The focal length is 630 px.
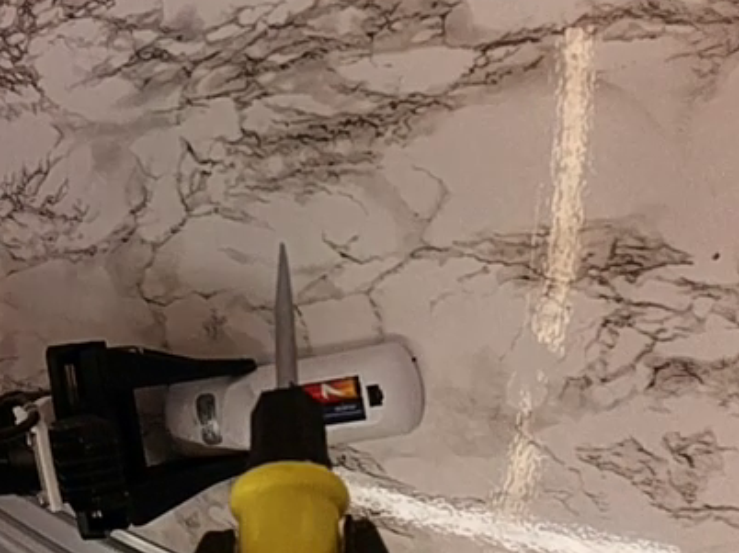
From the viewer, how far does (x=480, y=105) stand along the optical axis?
0.306m

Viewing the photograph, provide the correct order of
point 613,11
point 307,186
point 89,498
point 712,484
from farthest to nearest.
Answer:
point 307,186, point 613,11, point 712,484, point 89,498

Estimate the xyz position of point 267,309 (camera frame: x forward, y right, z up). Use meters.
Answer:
(0.341, -0.055, -0.018)

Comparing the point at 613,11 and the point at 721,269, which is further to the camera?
the point at 613,11

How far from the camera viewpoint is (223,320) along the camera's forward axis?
350mm

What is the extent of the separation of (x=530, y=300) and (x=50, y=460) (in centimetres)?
21.8

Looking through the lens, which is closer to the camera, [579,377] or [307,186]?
[579,377]

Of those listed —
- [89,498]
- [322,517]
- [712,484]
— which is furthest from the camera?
[712,484]

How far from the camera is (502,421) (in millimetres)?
294

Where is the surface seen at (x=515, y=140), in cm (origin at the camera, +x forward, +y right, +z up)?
(29.9, 7.2, 6.5)

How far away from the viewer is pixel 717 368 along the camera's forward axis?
10.25 inches

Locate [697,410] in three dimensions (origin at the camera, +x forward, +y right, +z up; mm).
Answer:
(262, 151, -62)

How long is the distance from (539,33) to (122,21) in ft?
0.930

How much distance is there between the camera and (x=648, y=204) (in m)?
0.276

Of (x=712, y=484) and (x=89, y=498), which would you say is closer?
(x=89, y=498)

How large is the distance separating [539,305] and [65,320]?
0.304 meters

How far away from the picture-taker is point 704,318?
0.264 meters

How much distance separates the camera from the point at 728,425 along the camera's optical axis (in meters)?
0.256

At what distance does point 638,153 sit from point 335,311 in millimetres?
170

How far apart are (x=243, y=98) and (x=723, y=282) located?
0.275 m

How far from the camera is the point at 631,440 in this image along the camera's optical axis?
0.893ft

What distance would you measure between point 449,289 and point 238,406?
12.1 centimetres

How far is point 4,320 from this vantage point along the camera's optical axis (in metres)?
0.420
